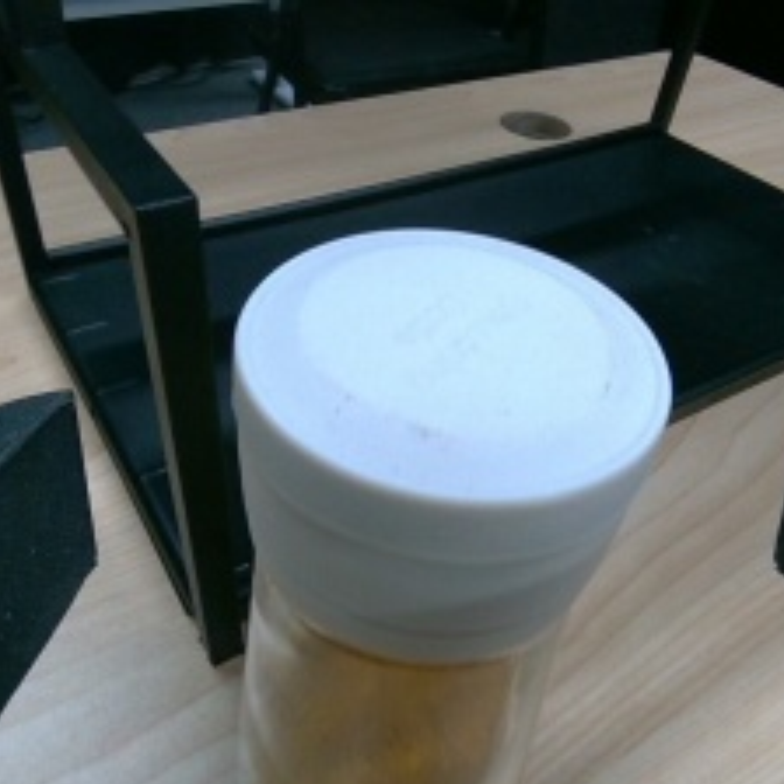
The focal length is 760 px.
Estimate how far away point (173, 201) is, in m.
0.115
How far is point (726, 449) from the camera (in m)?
0.289
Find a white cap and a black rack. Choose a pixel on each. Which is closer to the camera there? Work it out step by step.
White cap: at (453, 393), depth ≈ 9.0 cm
Black rack: at (754, 278), depth ≈ 35.7 cm
Comparison: 9.0 < 35.7
Closer: white cap
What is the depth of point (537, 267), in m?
0.111
